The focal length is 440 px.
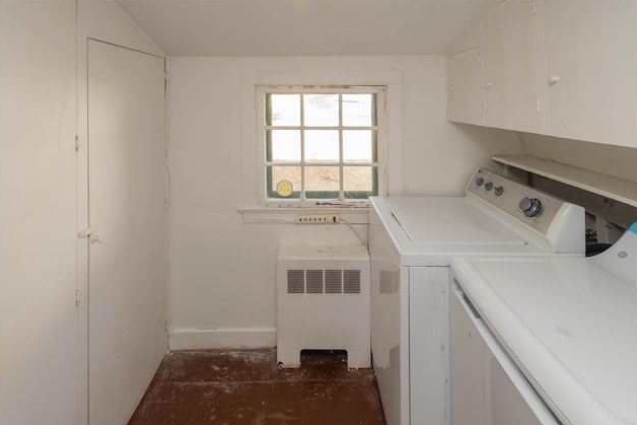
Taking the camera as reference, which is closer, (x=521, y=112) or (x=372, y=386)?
(x=521, y=112)

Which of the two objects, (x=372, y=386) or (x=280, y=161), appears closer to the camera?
(x=372, y=386)

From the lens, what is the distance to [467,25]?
7.29 ft

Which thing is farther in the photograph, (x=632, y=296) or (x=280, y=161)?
(x=280, y=161)

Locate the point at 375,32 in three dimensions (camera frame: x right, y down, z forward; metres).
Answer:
(0.30, -0.94, 2.32)

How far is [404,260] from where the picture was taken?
1532mm

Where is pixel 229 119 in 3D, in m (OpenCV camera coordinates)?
(-0.54, -0.57, 2.70)

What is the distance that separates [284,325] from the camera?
2.52 meters

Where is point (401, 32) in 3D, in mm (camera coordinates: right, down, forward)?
(432, -938, 2316)

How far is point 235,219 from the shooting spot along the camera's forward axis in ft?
9.07

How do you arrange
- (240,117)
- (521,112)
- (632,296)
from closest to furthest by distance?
(632,296) → (521,112) → (240,117)

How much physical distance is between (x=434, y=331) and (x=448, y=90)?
1615 mm

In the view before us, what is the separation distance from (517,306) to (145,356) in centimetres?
196

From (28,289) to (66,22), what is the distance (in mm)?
920

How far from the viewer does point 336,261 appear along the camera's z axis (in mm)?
2520

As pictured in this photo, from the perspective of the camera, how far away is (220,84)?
268 centimetres

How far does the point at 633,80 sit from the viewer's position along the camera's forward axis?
3.36 feet

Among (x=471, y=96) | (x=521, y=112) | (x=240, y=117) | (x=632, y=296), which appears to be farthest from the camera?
(x=240, y=117)

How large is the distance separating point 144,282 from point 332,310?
40.6 inches

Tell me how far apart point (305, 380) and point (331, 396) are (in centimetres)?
19

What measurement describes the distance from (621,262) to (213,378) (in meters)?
2.04

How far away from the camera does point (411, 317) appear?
1.54 meters

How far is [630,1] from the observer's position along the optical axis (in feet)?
3.38
